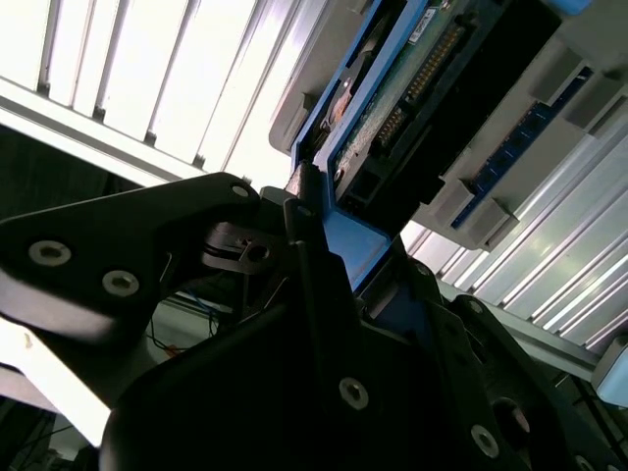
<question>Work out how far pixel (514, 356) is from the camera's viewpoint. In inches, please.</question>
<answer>4.0</answer>
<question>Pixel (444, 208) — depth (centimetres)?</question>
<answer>30.7</answer>
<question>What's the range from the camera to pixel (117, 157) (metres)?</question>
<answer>0.306</answer>
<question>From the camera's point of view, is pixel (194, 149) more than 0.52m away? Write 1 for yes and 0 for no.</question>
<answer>0</answer>
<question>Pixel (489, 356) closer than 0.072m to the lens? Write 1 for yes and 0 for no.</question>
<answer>0</answer>
